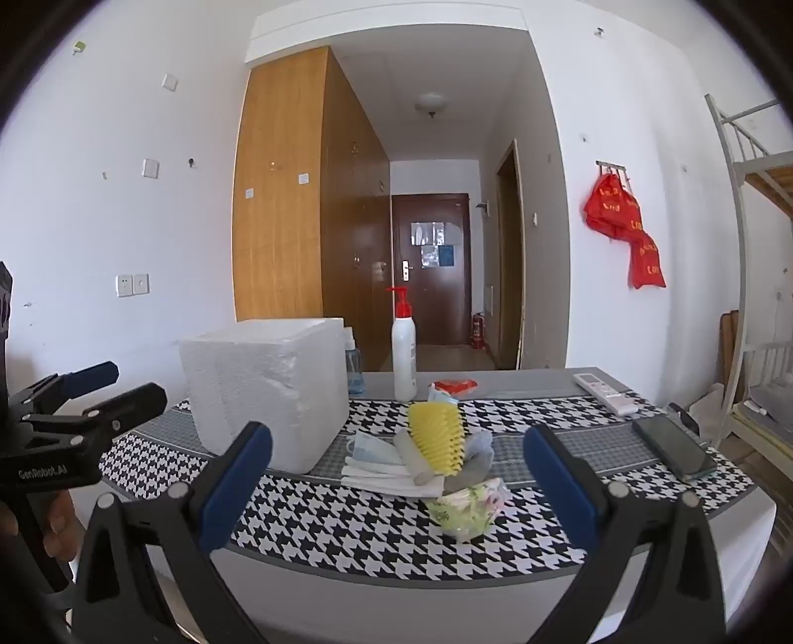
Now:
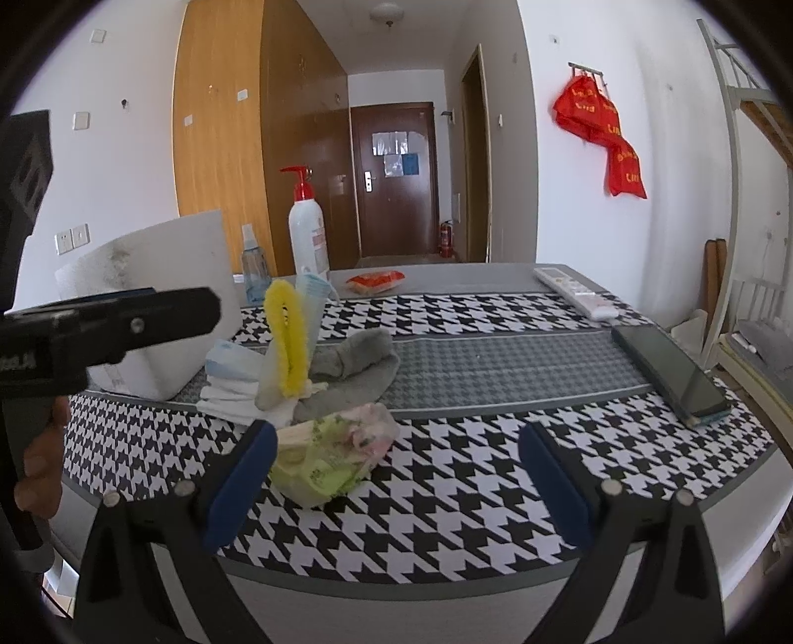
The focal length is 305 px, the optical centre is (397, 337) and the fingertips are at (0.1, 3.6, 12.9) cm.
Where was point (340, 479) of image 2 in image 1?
[483, 523]
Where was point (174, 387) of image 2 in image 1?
[310, 464]
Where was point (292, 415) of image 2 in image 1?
[443, 488]
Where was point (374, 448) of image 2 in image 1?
[498, 504]
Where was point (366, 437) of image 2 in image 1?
[496, 497]
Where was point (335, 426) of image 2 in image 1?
[483, 491]
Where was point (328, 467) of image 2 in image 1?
[478, 516]
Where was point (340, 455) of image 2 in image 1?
[482, 509]
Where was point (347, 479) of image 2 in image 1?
[485, 523]
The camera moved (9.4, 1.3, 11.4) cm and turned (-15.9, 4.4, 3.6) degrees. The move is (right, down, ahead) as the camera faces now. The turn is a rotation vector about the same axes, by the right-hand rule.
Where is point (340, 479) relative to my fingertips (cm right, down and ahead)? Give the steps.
Match in image 1: (483, 523)
Lens distortion: too large to triangulate
Estimated depth ≈ 14.8 cm
Right of the camera ≈ -3.0 cm
Down from the camera ≈ 7.6 cm
From the fingertips = (right, down, depth) - fingertips = (-3.0, 7.6, 14.8) - (0.1, 3.6, 12.9) = (-3.1, 4.0, 1.9) cm
Between the fingers? no
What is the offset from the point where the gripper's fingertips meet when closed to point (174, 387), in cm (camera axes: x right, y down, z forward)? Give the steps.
Match in image 1: (310, 464)
Lens distortion: too large to triangulate
Estimated depth ≈ 23.1 cm
Right of the camera ≈ -21.3 cm
Down from the camera ≈ 4.8 cm
From the fingertips = (right, down, depth) - fingertips = (-21.3, 4.8, 23.1) - (0.1, 3.6, 12.9) = (-21.4, 1.2, 10.2) cm
Between the fingers? no
